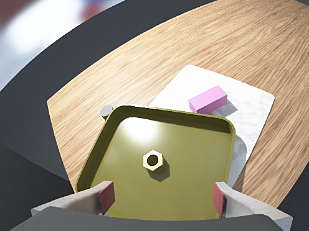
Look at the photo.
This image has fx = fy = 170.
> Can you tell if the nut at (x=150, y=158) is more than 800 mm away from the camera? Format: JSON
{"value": false}
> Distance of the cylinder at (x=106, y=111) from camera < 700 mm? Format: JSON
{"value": true}
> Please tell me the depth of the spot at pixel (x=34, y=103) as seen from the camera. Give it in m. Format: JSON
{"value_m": 2.088}
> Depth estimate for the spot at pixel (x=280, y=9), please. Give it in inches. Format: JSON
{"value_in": 25.9}
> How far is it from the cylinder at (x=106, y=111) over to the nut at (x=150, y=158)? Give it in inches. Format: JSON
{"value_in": 7.3}
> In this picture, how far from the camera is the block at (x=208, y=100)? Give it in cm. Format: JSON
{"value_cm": 37.0}
